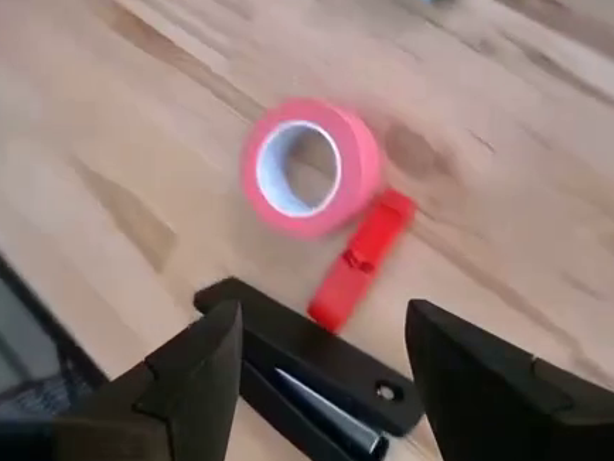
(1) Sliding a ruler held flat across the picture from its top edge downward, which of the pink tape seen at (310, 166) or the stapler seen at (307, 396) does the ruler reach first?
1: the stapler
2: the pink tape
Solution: 2
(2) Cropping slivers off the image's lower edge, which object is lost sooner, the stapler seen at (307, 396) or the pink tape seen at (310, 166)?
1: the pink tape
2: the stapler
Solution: 2
